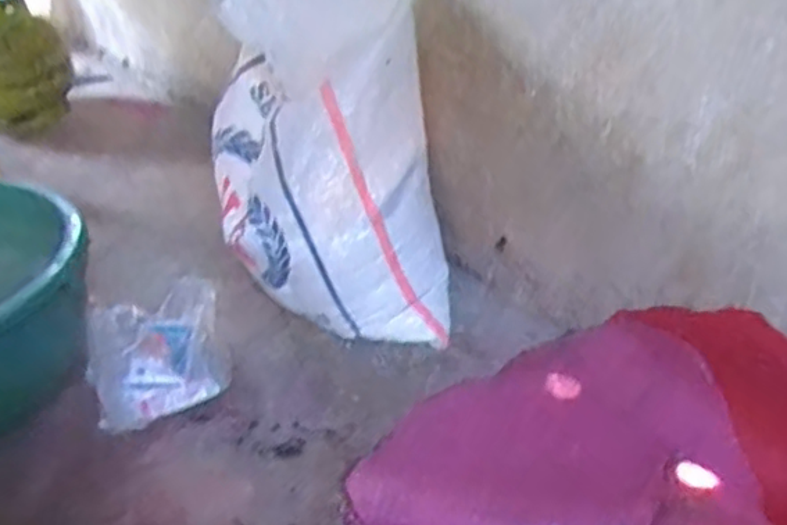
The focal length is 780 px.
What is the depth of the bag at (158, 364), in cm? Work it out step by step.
Edges: (85, 374), (216, 340)
Physical size: about 17.8 cm
Apparent size = sqrt((216 - 85)^2 + (374 - 340)^2) = 135 px
Distance = focal length * physical size / apparent size = 780 * 17.8 / 135 = 102.8 cm
